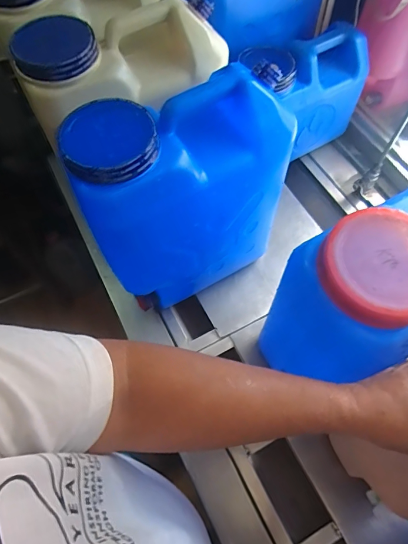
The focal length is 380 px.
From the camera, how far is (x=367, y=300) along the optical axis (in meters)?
0.35

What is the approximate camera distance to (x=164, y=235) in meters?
0.54

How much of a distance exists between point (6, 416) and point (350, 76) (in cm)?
90.2

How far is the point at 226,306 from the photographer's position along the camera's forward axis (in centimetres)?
80.7

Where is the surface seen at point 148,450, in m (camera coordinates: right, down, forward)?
(-0.046, 0.148, 0.317)

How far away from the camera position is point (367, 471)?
597mm

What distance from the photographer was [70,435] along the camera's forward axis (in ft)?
0.85

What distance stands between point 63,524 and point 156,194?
35.6cm

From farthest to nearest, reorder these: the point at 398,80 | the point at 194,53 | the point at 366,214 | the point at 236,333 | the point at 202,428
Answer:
the point at 398,80 → the point at 236,333 → the point at 194,53 → the point at 366,214 → the point at 202,428

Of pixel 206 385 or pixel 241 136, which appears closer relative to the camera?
pixel 206 385

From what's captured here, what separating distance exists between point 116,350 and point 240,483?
0.52 meters

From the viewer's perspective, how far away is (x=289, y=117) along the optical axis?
0.54 m

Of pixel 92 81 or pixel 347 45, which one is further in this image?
pixel 347 45

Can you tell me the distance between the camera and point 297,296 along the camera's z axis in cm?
49.0

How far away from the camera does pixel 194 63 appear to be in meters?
0.59

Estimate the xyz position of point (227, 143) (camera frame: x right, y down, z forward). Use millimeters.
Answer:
(33, -177, 527)

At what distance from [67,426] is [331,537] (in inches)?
22.68

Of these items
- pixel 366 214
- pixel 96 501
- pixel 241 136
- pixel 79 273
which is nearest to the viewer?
pixel 96 501

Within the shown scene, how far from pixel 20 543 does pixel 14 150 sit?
1251mm

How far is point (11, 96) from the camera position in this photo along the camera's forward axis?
41.38 inches

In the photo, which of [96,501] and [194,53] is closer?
[96,501]

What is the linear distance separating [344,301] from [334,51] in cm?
67.9

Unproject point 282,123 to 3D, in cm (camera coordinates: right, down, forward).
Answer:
(10.7, -20.3, 52.3)
